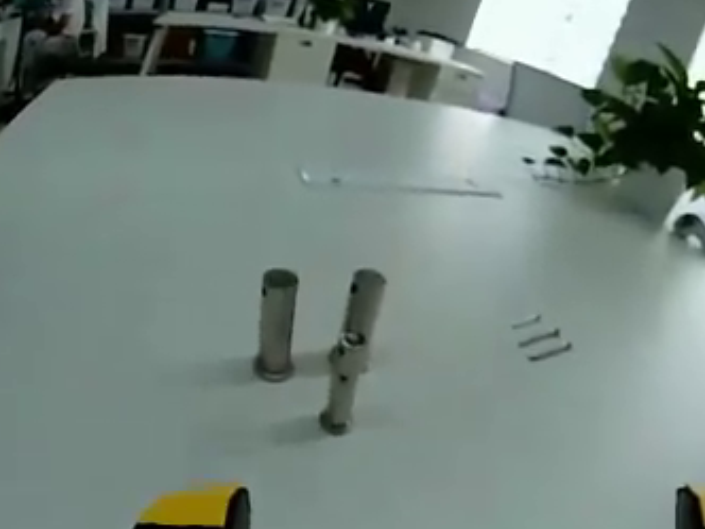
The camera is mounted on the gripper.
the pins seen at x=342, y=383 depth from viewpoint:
22 cm
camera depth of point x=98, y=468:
18 cm
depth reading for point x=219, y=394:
24 cm
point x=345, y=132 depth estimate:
73 cm
